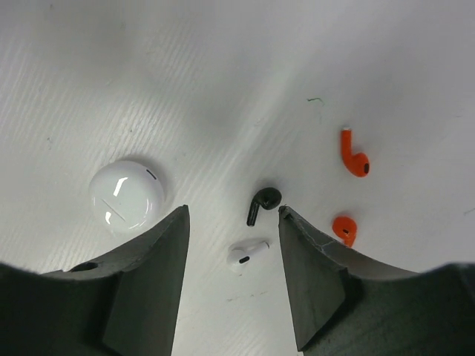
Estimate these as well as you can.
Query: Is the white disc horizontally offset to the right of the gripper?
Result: no
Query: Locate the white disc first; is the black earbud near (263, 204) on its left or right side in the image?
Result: right
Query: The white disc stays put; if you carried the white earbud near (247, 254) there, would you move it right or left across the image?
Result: left
